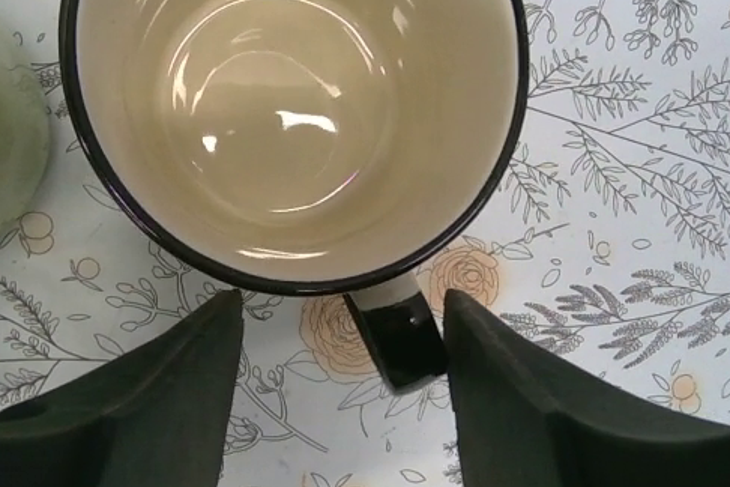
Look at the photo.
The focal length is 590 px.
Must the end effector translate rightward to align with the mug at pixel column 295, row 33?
no
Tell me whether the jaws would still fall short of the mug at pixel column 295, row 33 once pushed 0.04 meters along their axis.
yes
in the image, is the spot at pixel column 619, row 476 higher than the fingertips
no
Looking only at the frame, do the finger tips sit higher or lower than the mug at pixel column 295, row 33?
lower
